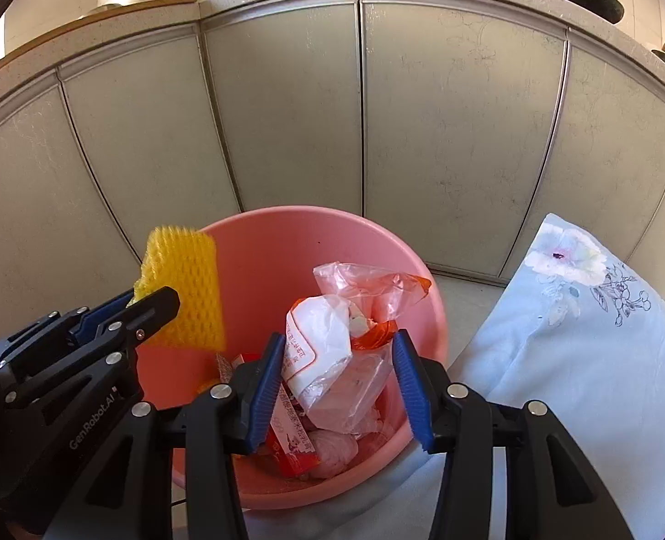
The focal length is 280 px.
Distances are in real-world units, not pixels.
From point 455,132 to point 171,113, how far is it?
611 mm

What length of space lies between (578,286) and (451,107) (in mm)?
443

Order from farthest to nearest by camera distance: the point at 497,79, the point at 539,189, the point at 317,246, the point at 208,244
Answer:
the point at 539,189 → the point at 497,79 → the point at 317,246 → the point at 208,244

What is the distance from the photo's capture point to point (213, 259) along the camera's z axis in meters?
0.18

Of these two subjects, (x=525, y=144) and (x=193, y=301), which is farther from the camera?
(x=525, y=144)

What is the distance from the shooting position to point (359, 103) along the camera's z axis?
1.660ft

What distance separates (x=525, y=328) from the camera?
145 mm

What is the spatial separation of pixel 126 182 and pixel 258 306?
0.42 meters

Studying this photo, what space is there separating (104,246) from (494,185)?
819 millimetres

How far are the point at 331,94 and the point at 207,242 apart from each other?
482 millimetres

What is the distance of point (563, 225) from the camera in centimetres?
20.3

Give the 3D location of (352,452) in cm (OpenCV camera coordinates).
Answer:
(2.0, 19.9, 26.1)

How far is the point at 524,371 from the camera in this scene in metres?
0.13

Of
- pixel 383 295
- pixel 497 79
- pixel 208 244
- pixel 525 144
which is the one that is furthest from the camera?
pixel 525 144

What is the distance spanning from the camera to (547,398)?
117 millimetres

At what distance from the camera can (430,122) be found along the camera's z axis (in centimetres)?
48.5

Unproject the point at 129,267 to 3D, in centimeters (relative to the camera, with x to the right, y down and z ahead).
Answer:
(-42.7, -0.3, 47.8)

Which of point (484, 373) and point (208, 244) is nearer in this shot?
point (484, 373)

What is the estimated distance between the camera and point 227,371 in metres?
0.26

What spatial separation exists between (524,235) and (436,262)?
263 mm

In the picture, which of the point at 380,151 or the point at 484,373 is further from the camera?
the point at 380,151

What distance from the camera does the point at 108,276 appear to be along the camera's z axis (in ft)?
1.40

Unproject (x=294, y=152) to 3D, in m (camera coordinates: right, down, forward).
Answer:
(-0.094, -0.287, 0.644)
